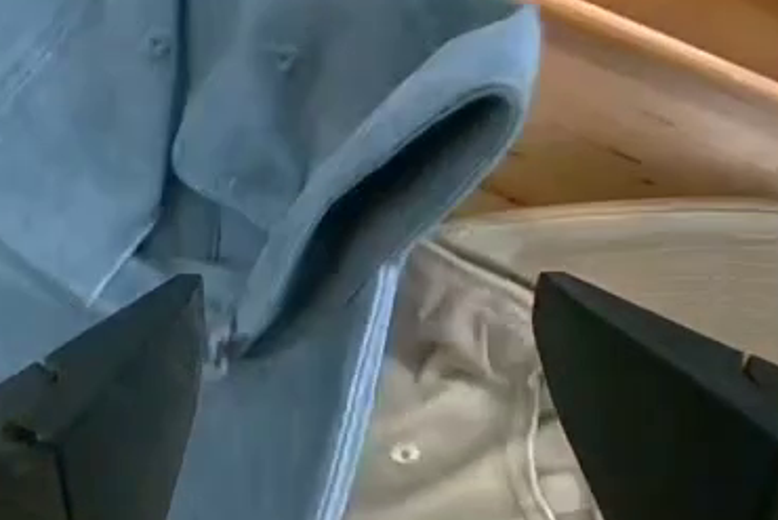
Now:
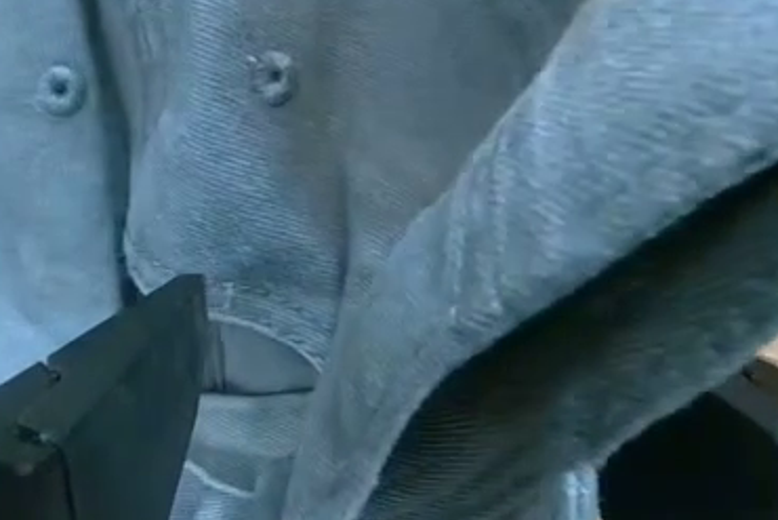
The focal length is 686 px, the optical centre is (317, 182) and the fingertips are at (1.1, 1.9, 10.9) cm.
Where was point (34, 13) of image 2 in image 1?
out of view
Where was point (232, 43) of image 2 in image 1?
[263, 36]
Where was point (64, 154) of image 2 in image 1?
[149, 83]
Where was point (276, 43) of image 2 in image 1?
[290, 39]
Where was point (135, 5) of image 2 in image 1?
[212, 3]
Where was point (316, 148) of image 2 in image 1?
[300, 104]
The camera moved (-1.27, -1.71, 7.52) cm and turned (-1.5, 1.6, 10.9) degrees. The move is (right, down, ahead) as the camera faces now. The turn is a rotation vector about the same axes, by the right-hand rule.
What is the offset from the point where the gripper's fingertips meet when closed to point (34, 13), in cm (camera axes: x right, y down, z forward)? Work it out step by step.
In image 1: out of view, so can't triangulate
Estimated depth ≈ 12.3 cm
Right of the camera = (x - centre x) × depth / focal length = (34 - 317) × 12.3 / 686 = -5.1 cm
Down from the camera = (y - centre y) × depth / focal length = (13 - 182) × 12.3 / 686 = -3.0 cm
Offset = (right, down, depth) - fingertips = (-5.1, -3.0, 12.3) - (1.1, 1.9, 10.9) = (-6.2, -4.9, 1.4) cm
Between the fingers? no
